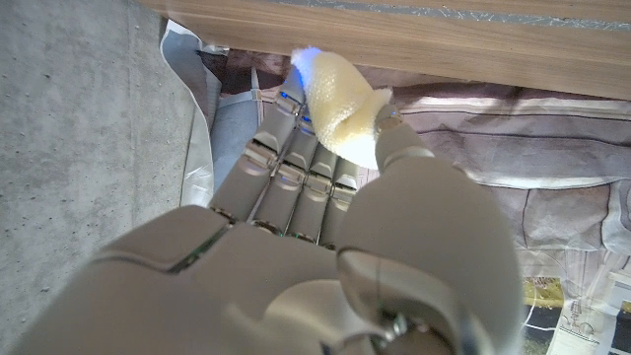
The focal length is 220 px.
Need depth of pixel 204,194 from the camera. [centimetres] approximately 59.9 centimetres
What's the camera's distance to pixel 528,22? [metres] approximately 0.267 metres
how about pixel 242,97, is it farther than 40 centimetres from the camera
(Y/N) Y
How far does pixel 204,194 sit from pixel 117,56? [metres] approximately 0.318 metres
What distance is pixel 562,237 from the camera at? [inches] approximately 21.9 inches
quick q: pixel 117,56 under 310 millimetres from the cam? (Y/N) N
